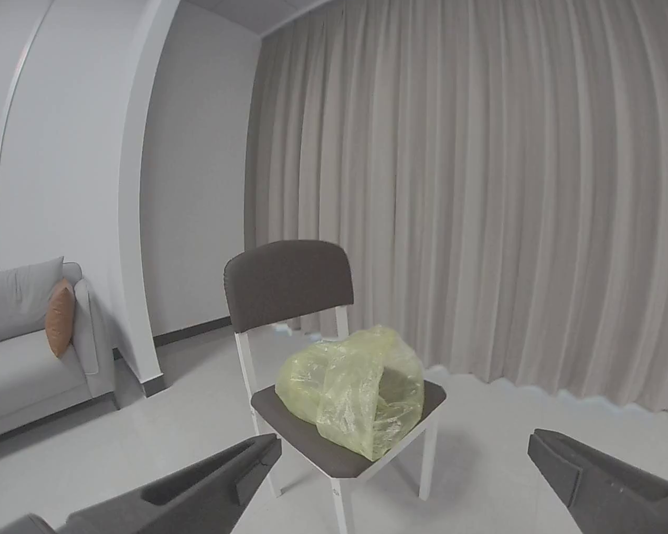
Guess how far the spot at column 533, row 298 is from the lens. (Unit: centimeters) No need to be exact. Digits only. 116
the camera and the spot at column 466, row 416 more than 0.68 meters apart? Yep
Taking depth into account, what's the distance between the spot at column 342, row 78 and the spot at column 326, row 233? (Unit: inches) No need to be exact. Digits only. 48
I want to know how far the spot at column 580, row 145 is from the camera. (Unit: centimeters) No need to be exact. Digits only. 95
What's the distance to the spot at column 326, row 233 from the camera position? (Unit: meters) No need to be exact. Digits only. 2.03
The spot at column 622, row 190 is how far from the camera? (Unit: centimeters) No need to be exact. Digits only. 83
